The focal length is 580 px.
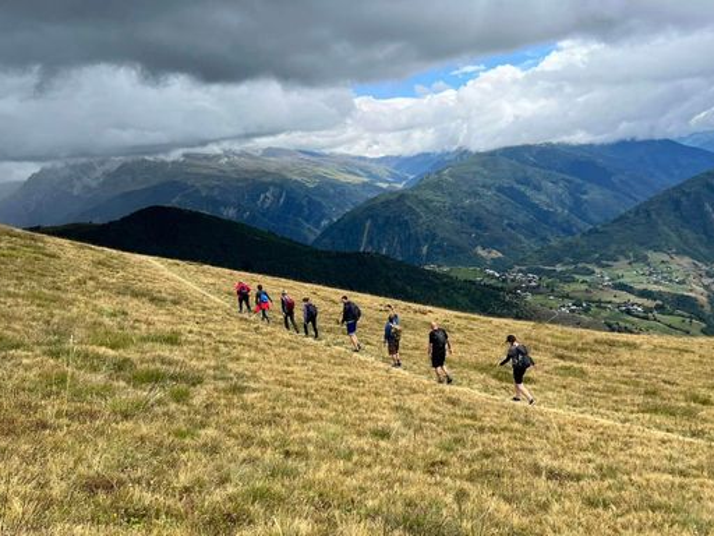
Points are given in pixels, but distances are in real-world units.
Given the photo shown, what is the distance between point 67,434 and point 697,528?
12.1 m

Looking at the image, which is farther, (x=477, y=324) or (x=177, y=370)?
(x=477, y=324)

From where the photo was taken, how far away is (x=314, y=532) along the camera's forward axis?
8.31 meters

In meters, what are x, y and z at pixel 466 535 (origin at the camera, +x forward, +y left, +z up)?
(9.18, -1.75, -4.27)

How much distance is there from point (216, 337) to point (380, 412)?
41.2ft

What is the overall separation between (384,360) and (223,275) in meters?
42.6

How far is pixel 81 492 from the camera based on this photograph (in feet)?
29.5

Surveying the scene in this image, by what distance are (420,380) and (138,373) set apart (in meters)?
13.5

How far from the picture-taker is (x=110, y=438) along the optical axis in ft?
38.7

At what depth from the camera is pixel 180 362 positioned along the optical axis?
2043 centimetres

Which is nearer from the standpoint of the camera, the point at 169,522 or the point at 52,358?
the point at 169,522

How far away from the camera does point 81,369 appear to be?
17.4m

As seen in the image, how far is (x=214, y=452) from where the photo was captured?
12.0 meters

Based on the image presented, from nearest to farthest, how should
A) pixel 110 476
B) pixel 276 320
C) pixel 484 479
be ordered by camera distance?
pixel 110 476 < pixel 484 479 < pixel 276 320

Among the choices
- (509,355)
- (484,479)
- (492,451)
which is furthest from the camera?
(509,355)

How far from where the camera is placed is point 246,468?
11010mm

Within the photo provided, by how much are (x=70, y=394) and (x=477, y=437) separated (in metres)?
10.8

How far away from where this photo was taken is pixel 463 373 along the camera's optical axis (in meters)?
33.6

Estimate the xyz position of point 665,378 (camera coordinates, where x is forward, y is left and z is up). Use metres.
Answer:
(37.01, -20.27, -7.28)

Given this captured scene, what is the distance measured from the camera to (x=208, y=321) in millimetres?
33158

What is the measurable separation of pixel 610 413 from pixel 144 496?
74.2ft

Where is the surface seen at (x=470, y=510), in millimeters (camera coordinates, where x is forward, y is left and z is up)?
(10306, -2046, -4346)

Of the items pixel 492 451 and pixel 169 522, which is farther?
pixel 492 451
